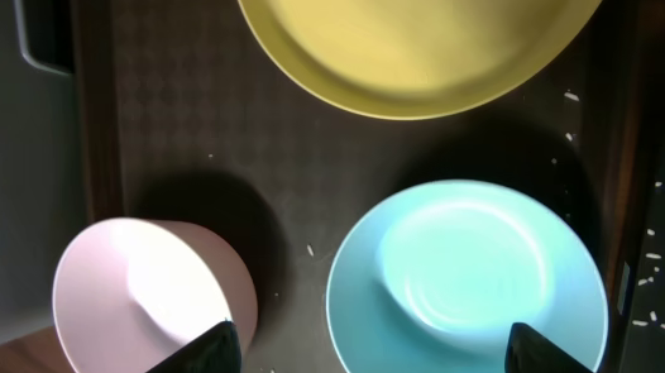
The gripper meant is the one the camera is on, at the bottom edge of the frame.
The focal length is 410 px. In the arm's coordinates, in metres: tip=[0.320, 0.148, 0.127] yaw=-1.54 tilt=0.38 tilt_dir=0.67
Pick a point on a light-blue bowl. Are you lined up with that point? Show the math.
Light-blue bowl: pixel (463, 262)
Where the gripper would land: (426, 244)
Gap right in the picture ~ 0.020 m
Gap up in the picture ~ -0.009 m
Picture right, in the arm's axes = (cos(yaw), sin(yaw)) = (cos(-1.54), sin(-1.54)) = (0.031, -1.000)
Picture up, in the arm's axes = (-sin(yaw), cos(yaw)) = (1.000, 0.031)
Move = gap right * picture right + gap up * picture up = 0.020 * (0.031, -1.000) + (-0.009) * (1.000, 0.031) = (-0.008, -0.020) m
Target = tip + move = (0.320, 0.148) + (-0.008, -0.020) = (0.312, 0.128) m
Distance to move = sqrt((-0.008)**2 + (-0.020)**2) = 0.022 m
Lined up (within 0.02 m)? 0.022 >= 0.02, so no
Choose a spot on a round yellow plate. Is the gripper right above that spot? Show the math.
Round yellow plate: pixel (406, 51)
Where the gripper would land: (426, 244)
Gap right in the picture ~ -0.012 m
Gap up in the picture ~ 0.099 m
Picture right, in the arm's axes = (cos(yaw), sin(yaw)) = (cos(-1.54), sin(-1.54)) = (0.031, -1.000)
Picture up, in the arm's axes = (-sin(yaw), cos(yaw)) = (1.000, 0.031)
Move = gap right * picture right + gap up * picture up = -0.012 * (0.031, -1.000) + 0.099 * (1.000, 0.031) = (0.099, 0.015) m
Target = tip + move = (0.320, 0.148) + (0.099, 0.015) = (0.419, 0.163) m
Distance to move = sqrt(0.099**2 + 0.015**2) = 0.100 m
Lined up (within 0.02 m)? 0.100 >= 0.02, so no
